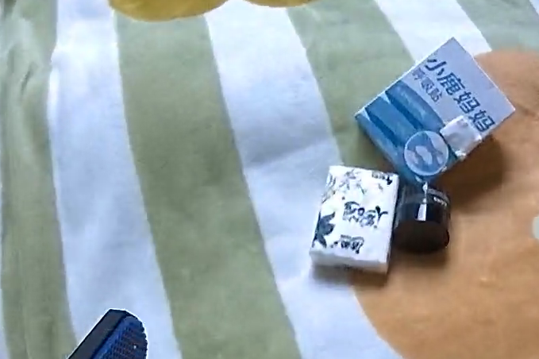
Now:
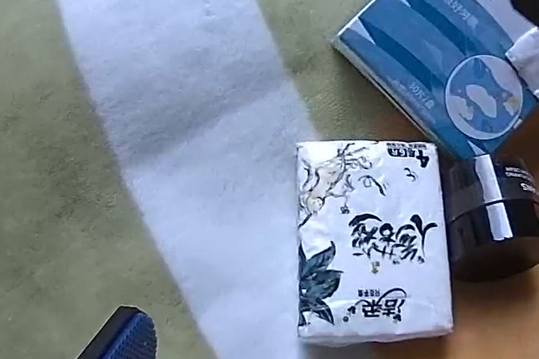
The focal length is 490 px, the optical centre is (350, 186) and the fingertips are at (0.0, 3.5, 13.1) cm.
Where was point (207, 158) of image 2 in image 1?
[286, 169]
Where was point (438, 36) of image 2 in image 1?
[403, 119]
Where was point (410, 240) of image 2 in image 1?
[372, 217]
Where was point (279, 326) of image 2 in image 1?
[302, 253]
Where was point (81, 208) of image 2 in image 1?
[219, 180]
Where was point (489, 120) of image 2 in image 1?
[427, 165]
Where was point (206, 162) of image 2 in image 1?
[285, 171]
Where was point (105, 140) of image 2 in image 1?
[237, 151]
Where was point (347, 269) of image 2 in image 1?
[338, 224]
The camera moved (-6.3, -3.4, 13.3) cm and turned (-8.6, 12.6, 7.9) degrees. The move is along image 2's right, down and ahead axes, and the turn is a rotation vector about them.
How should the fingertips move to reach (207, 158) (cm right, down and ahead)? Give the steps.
Match in image 1: (286, 169)
Lens distortion: small
With the camera's turn undone = (286, 169) rotated by (8.6, -12.6, -7.9) degrees = (162, 109)
Parallax in y = 109 − 158 = -49 px
Pixels from centre = 109 − 186 = -77 px
Depth = (focal length × move down − pixels from centre × move ahead) / parallax = (490 × (-3.4) − (-77) × 13.3) / (-49) = (-1666 − (-1024.1)) / (-49) = -641.9 / (-49) = 13.1 cm
Right of the camera = (x − centre x) × depth / focal length = (207 − 350) × 13.1 / 490 = -3.8 cm
Down from the camera = (y − centre y) × depth / focal length = (158 − 186) × 13.1 / 490 = -0.7 cm
Offset = (right, down, depth) − fingertips = (-3.8, -0.7, 13.1) − (0.0, 3.5, 13.1) = (-3.8, -4.2, 0.0) cm
Between the fingers? no
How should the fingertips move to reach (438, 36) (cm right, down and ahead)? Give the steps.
Match in image 1: (403, 119)
Lens distortion: small
With the camera's turn undone = (403, 119) rotated by (8.6, -12.6, -7.9) degrees = (280, 42)
Parallax in x = 280 − 438 = -158 px
Pixels from centre = 280 − 350 = -70 px
Depth = (focal length × move right − pixels from centre × move ahead) / parallax = (490 × (-6.3) − (-70) × 13.3) / (-158) = (-3087 − (-931)) / (-158) = -2156 / (-158) = 13.6 cm
Right of the camera ≈ 2.6 cm
Down from the camera ≈ -4.4 cm
Offset = (right, down, depth) − fingertips = (2.6, -4.4, 13.6) − (0.0, 3.5, 13.1) = (2.6, -7.9, 0.5) cm
Between the fingers? no
